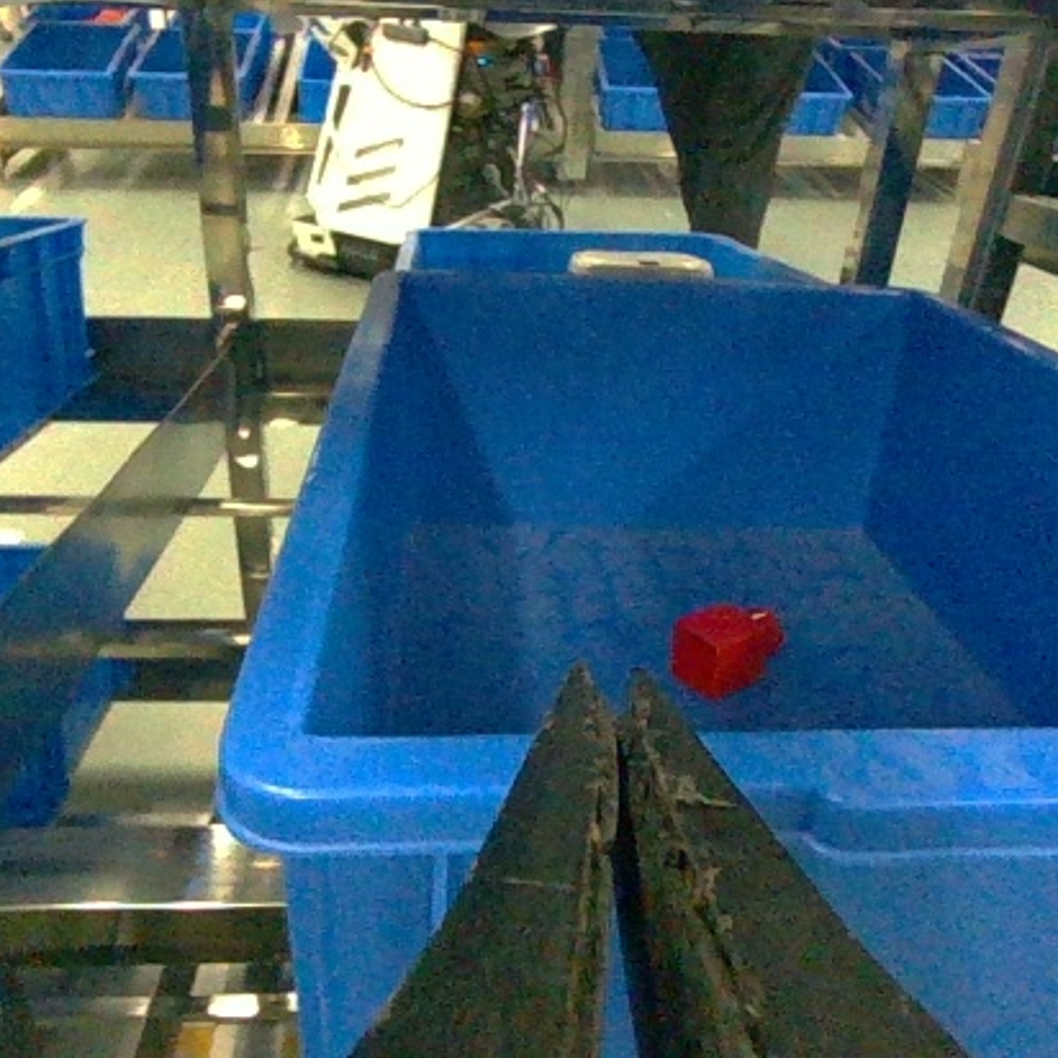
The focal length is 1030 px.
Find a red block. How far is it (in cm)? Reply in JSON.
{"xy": [725, 648], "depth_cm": 50.6}
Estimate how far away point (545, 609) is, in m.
0.60
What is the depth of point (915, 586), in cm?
63.0
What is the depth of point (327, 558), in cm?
28.1
